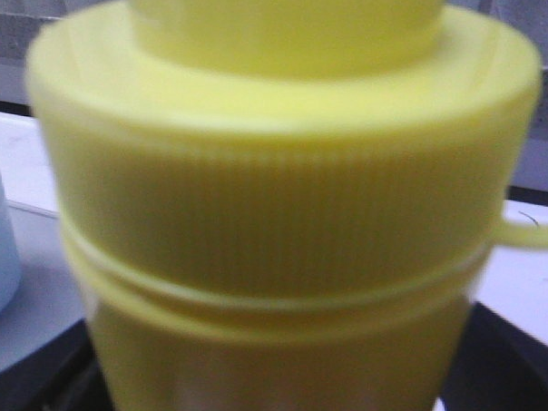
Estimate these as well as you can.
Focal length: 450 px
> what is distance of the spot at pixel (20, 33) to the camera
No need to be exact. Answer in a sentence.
Seen from the camera, the spot at pixel (20, 33) lies at a depth of 370 mm.
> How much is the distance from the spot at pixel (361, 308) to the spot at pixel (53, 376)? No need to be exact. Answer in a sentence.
The distance from the spot at pixel (361, 308) to the spot at pixel (53, 376) is 54 mm.
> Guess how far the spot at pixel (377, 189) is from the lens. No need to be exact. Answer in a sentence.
In this image, the depth of the spot at pixel (377, 189) is roughly 92 mm.
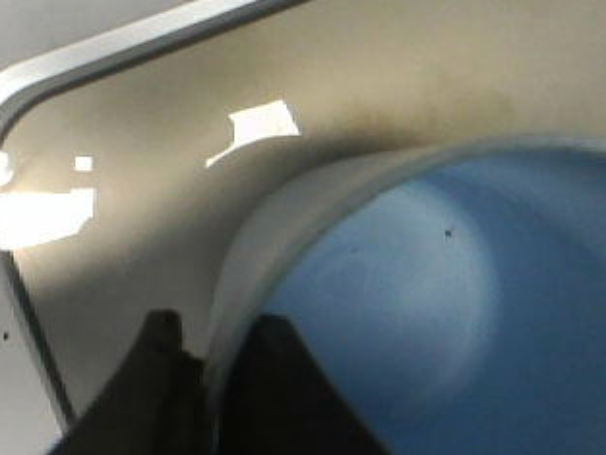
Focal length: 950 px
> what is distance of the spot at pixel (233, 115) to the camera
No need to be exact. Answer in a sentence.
Seen from the camera, the spot at pixel (233, 115) lies at a depth of 178 mm.
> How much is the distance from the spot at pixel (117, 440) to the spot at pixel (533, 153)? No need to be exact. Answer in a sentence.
The distance from the spot at pixel (117, 440) to the spot at pixel (533, 153) is 104 mm.
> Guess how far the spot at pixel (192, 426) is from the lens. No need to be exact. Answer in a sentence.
In this image, the depth of the spot at pixel (192, 426) is roughly 100 mm.
